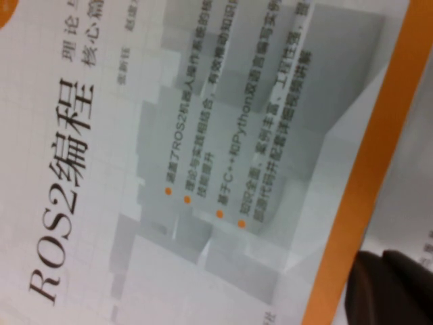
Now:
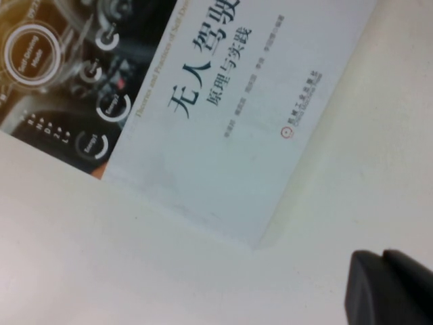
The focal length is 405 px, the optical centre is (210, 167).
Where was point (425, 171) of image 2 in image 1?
out of view
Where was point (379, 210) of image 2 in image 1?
out of view
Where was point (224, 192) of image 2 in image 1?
out of view
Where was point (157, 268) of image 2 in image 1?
out of view
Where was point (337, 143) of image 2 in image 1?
out of view
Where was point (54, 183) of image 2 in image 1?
out of view
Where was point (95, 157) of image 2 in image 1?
out of view
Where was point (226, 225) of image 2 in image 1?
out of view
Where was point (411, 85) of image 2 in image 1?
out of view
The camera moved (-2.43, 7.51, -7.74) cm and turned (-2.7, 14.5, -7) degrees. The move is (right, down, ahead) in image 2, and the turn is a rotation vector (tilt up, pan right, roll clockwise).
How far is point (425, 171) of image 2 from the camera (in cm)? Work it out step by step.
Same point in image 1: out of view, so can't triangulate
Depth: about 23.1 cm
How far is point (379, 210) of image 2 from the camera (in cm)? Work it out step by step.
Same point in image 1: out of view, so can't triangulate
Depth: about 23.6 cm
